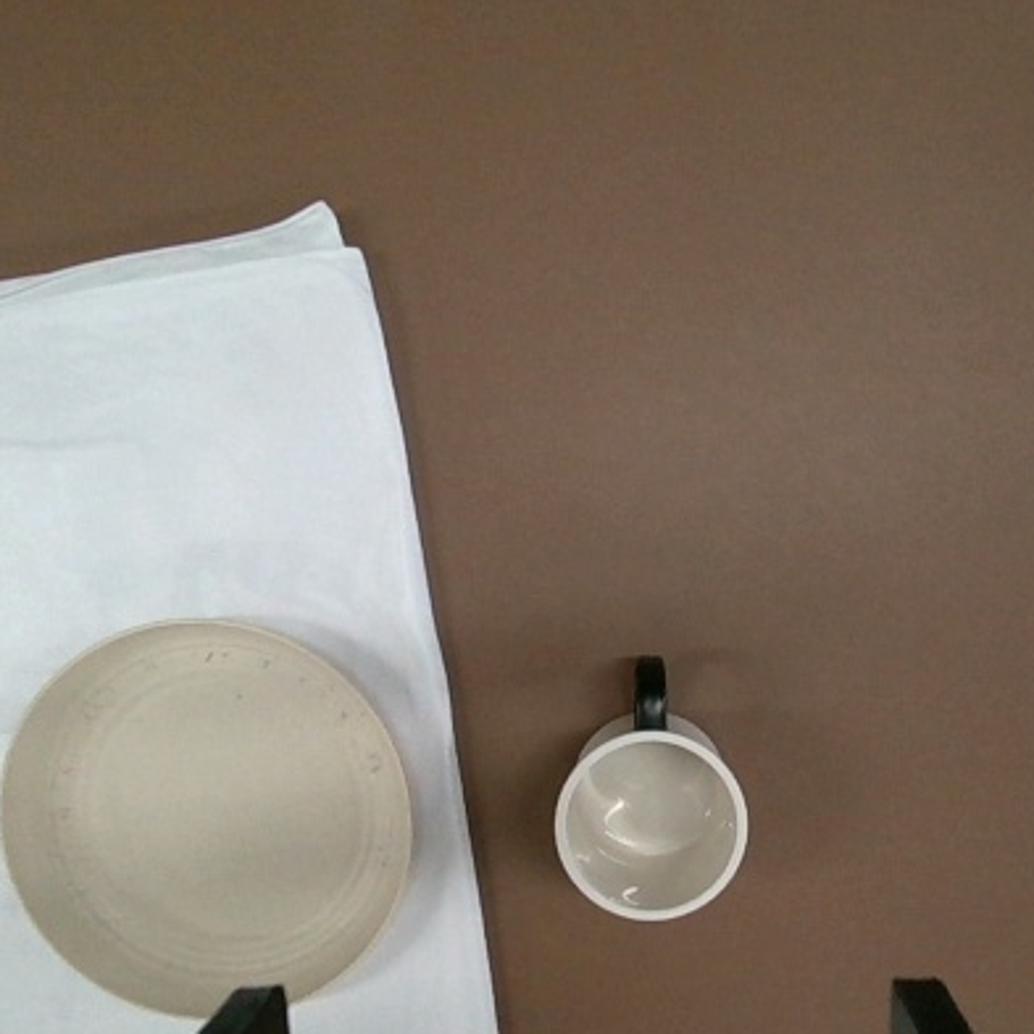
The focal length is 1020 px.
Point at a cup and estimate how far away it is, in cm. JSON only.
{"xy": [648, 822], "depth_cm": 58.6}
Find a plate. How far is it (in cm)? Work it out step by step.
Pixel: (206, 816)
Endpoints: (1, 818), (409, 818)
Size in pixels = 409 − 1 = 408 px
Physical size ≈ 22.4 cm
Distance = focal length × physical size ÷ size in pixels = 1020 × 22.4 ÷ 408 = 56.0 cm
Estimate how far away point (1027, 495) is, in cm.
57.2
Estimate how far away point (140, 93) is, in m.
0.547
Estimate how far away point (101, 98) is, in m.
0.547
